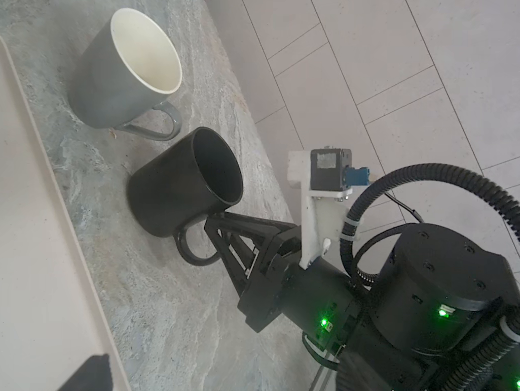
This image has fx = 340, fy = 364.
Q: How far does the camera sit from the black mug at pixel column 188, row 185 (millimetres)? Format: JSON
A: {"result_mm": 330}
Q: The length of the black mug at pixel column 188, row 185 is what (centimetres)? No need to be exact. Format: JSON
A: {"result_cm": 12}
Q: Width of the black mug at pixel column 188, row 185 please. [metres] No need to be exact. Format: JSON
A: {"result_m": 0.08}
